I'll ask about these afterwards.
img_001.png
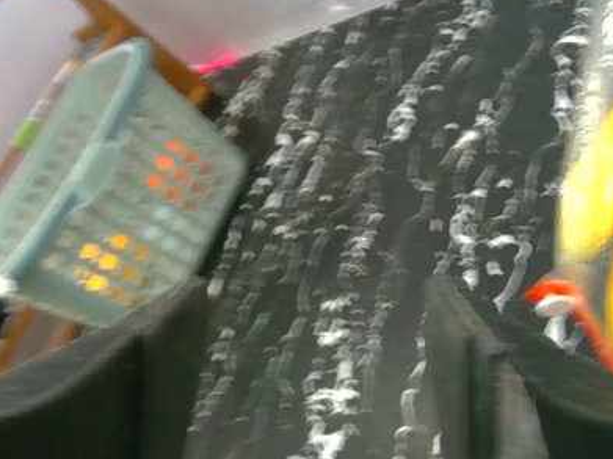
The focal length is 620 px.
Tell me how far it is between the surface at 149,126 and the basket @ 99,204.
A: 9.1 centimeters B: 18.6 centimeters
A
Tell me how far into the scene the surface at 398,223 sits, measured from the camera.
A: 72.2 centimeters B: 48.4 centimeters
B
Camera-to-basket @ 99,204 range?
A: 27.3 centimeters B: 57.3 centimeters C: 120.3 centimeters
B
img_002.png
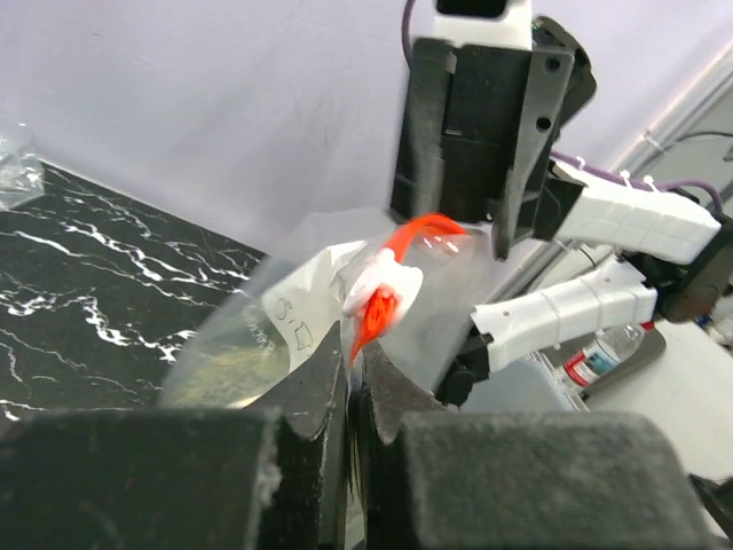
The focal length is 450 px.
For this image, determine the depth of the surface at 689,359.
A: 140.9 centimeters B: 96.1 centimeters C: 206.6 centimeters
C
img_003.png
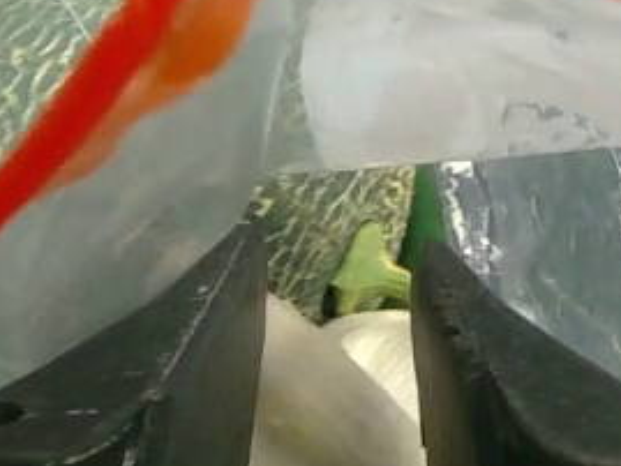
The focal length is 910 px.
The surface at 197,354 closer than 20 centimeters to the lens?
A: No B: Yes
B
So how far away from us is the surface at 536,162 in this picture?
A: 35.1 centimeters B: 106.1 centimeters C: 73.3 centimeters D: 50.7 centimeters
A
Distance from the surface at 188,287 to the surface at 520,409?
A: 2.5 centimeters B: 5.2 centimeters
B
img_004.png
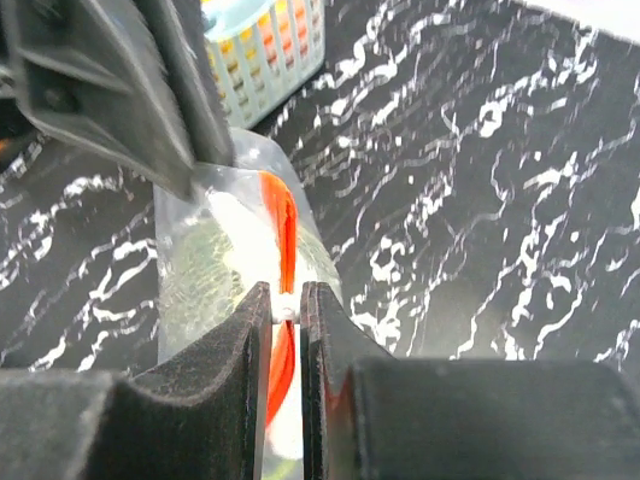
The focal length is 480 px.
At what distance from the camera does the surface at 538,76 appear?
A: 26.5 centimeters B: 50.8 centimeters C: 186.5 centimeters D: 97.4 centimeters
B
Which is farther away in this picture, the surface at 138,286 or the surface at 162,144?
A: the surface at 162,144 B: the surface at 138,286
B
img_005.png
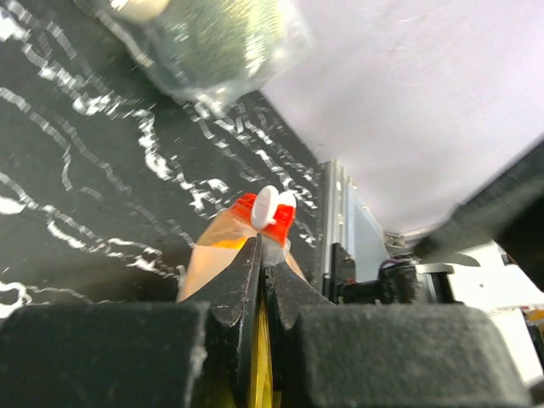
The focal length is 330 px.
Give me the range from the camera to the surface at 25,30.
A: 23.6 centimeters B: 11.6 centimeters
A
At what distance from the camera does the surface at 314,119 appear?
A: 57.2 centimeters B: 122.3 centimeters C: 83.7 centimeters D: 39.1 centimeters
A
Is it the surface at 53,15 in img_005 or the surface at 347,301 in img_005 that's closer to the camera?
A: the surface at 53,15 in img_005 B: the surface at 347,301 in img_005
A
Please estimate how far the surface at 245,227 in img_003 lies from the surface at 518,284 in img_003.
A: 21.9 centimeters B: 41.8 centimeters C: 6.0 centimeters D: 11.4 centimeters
A
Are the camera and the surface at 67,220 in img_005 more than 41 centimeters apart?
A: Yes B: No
B
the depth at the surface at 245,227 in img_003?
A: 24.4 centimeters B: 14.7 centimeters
B
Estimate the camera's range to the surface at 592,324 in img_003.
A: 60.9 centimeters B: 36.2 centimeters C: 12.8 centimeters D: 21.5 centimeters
B
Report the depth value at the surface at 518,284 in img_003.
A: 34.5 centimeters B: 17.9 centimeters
A
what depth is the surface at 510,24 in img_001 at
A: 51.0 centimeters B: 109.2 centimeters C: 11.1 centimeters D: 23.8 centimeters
A
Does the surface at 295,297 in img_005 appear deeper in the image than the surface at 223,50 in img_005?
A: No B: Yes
A
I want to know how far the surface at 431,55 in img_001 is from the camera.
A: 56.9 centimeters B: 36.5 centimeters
A
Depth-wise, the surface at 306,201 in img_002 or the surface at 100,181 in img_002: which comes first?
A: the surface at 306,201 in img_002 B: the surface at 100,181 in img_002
B
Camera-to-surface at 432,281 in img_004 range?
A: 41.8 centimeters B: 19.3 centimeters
A
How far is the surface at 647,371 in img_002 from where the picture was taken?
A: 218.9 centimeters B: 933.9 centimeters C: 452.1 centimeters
A
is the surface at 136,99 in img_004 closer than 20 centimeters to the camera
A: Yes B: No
A
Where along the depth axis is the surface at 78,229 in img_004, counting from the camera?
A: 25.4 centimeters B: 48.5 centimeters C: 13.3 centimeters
B
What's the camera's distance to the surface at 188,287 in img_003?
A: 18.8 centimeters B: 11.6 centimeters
B
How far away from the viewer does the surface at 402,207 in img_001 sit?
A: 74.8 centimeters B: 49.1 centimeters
B
